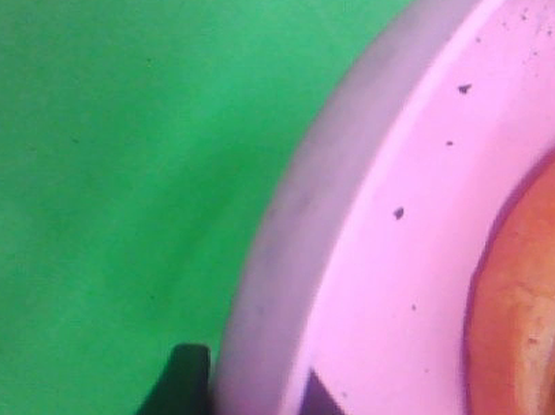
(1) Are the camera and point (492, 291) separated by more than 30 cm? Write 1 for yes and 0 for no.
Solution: 0
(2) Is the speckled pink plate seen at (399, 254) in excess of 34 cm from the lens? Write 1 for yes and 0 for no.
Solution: 0
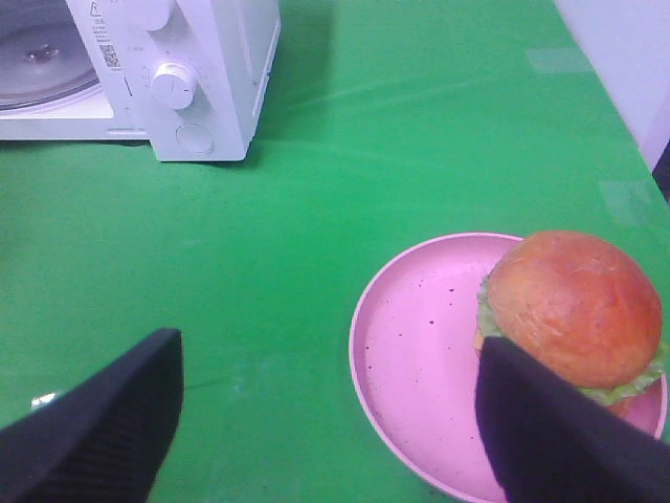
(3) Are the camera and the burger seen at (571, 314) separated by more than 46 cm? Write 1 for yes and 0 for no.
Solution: 0
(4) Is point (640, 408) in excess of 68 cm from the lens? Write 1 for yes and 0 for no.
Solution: 0
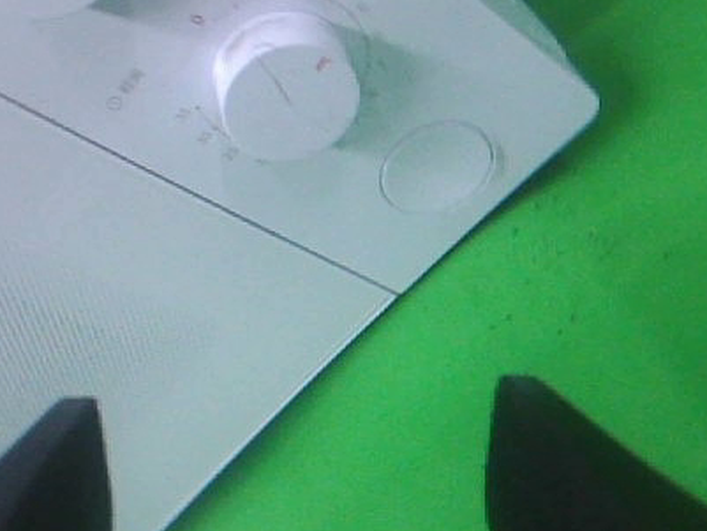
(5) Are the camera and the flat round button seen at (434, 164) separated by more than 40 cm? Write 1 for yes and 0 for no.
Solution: 0
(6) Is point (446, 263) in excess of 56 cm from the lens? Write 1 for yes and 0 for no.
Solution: 0
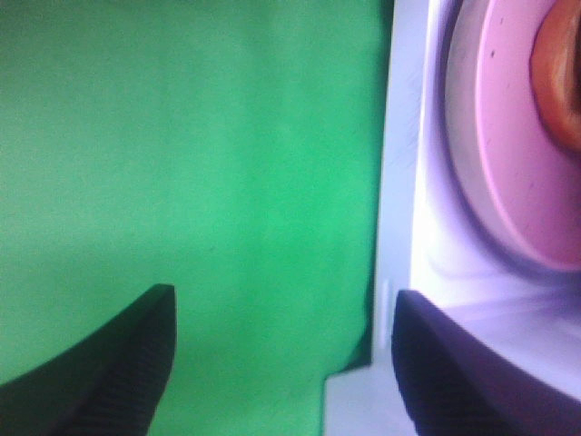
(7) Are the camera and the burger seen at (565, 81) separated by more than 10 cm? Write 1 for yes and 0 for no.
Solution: 1
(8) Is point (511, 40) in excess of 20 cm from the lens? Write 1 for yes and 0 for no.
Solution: 1
